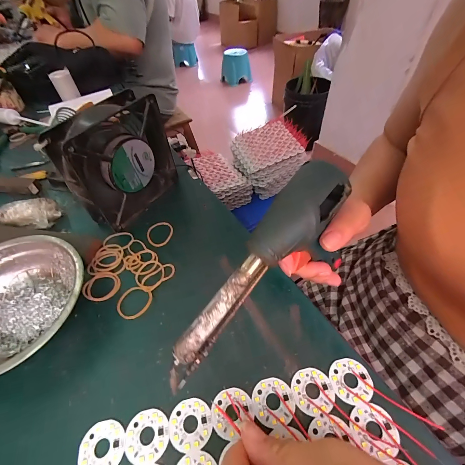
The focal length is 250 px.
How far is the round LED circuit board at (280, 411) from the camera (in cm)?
18.7
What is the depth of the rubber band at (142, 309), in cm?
24.4
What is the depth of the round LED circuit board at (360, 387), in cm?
19.3
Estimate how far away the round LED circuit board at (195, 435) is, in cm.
18.0
